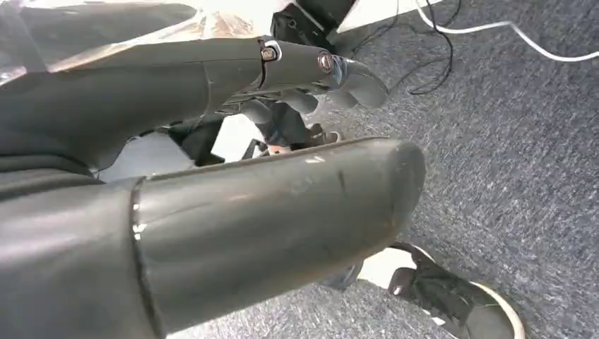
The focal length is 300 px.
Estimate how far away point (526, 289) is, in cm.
48.4
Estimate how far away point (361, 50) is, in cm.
110.8
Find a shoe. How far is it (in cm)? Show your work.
Position in the image: (465, 306)
Edge pixels: (433, 319), (457, 277)
Size in the image = √((457 - 433)² + (319 - 277)²) = 48 px
Actual size ≈ 8.4 cm
Distance = focal length × actual size / size in the image = 300 × 8.4 / 48 = 52.5 cm
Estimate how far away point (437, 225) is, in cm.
63.8
